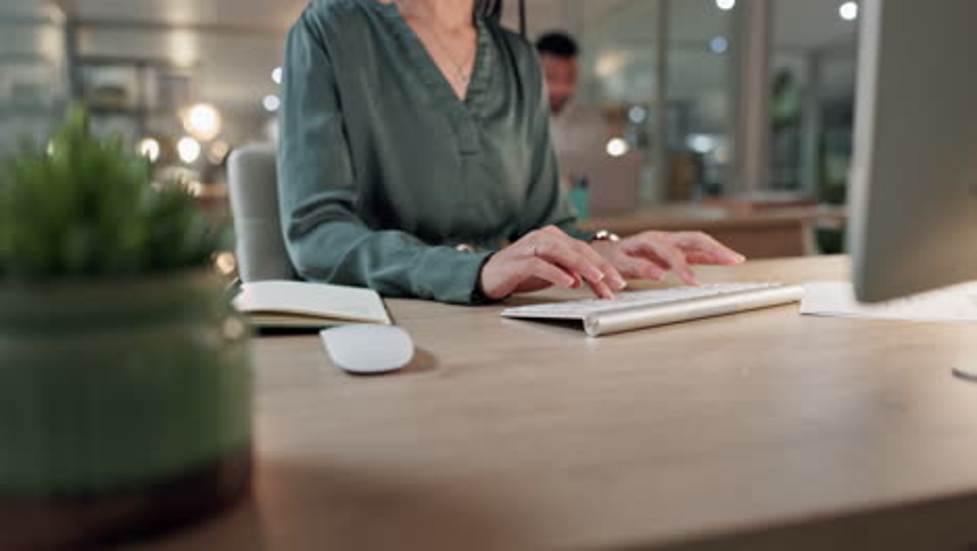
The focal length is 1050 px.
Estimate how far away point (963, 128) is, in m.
0.782
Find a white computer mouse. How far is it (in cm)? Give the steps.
Location: (368, 349)
Opposite edges: (322, 341), (412, 351)
Apparent size = sqrt((412 - 322)^2 + (351 - 341)^2) = 91 px
Physical size ≈ 7.1 cm
Depth = focal length * physical size / apparent size = 1050 * 7.1 / 91 = 81.9 cm
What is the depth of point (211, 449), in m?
0.571
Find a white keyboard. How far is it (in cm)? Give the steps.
Location: (660, 305)
Opposite edges: (504, 316), (802, 293)
Apparent size = sqrt((802 - 504)^2 + (316 - 293)^2) = 299 px
Physical size ≈ 28.4 cm
Depth = focal length * physical size / apparent size = 1050 * 28.4 / 299 = 99.7 cm
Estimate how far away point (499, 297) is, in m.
1.113
